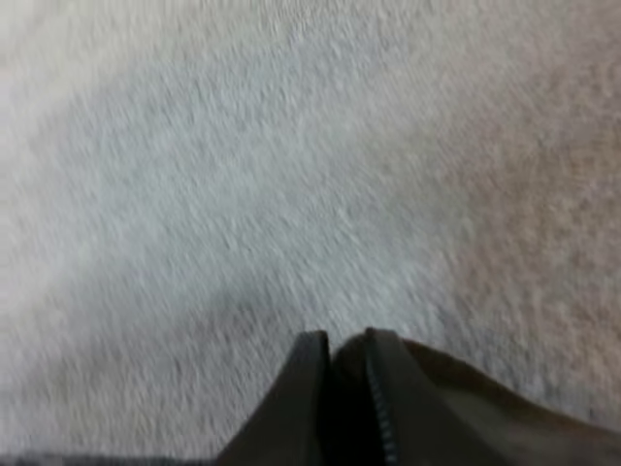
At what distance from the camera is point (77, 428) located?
366 mm

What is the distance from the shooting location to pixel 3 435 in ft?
1.344

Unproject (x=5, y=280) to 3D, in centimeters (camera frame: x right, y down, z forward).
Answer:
(-21.0, 2.6, 40.2)

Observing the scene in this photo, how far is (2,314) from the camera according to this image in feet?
1.330

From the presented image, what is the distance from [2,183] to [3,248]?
44 millimetres

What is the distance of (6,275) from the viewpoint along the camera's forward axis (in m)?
0.401

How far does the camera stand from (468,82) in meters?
0.247

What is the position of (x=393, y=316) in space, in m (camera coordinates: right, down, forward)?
(0.034, 0.033, 0.263)

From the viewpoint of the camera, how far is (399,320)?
26.2 cm

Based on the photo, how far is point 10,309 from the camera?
15.78 inches

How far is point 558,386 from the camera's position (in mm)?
230

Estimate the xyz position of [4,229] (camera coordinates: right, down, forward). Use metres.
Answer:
(-0.213, -0.008, 0.405)

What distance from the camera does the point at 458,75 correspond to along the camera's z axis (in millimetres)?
249
